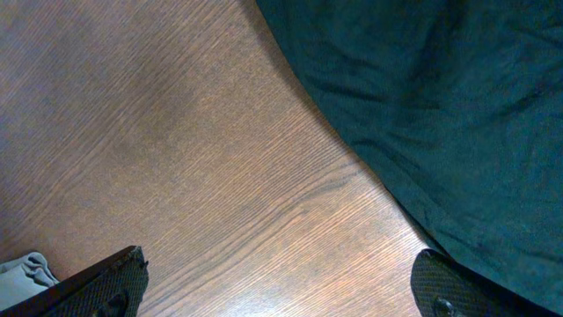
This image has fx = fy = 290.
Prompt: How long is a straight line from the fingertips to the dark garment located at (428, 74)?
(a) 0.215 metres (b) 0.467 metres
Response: a

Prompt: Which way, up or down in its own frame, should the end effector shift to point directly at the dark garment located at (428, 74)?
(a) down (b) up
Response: b

